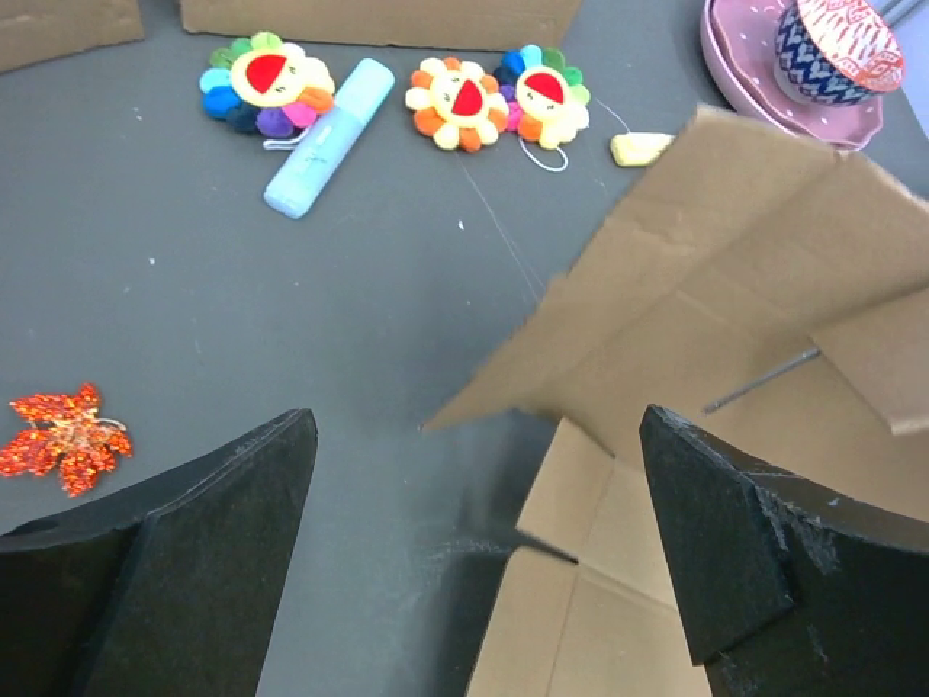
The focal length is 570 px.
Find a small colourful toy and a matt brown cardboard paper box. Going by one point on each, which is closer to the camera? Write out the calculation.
Small colourful toy: pixel (263, 86), depth ≈ 30.6 cm
Matt brown cardboard paper box: pixel (762, 243), depth ≈ 18.1 cm
Compare the depths: 18.1 < 30.6
Closer to the camera: matt brown cardboard paper box
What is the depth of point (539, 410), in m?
0.30
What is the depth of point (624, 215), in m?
0.16
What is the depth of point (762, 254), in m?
0.18
